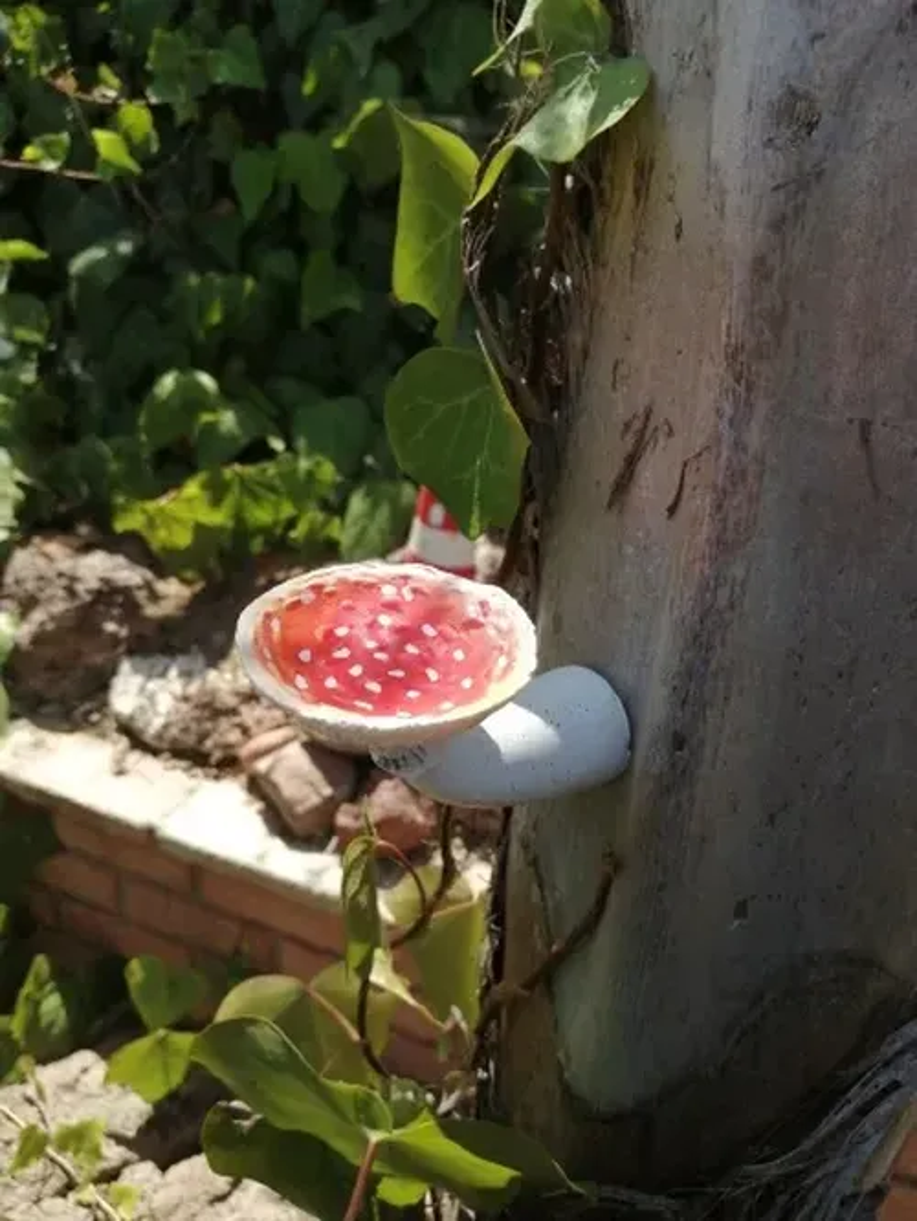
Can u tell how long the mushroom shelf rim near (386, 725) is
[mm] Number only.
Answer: 98
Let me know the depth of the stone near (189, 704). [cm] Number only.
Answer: 140.2
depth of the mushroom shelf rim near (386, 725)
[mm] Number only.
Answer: 790
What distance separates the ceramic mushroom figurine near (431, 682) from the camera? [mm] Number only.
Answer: 828
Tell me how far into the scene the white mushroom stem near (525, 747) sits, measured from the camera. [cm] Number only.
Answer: 83.4
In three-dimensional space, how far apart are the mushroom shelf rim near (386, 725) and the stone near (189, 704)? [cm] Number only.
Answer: 62.6
